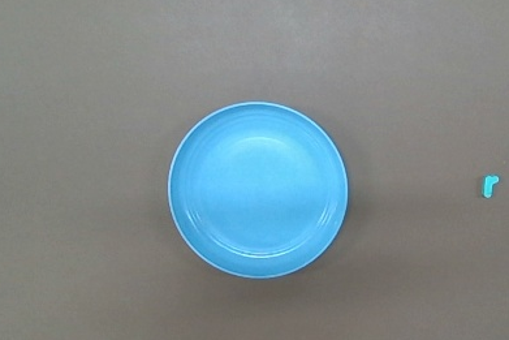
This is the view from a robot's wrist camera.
Check whether the width of the blue plate is under 10 centimeters.
Options: No | Yes
No
